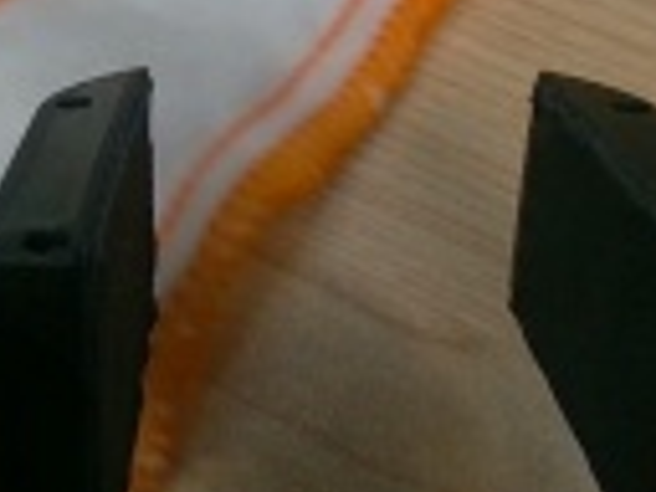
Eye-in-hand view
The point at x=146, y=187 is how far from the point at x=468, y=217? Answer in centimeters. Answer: Approximately 5.0 cm
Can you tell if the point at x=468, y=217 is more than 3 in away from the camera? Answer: Yes
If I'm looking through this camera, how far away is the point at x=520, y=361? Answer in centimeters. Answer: Approximately 12.6 cm
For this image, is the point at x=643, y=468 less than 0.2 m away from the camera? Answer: Yes
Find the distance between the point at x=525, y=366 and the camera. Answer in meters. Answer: Approximately 0.125 m
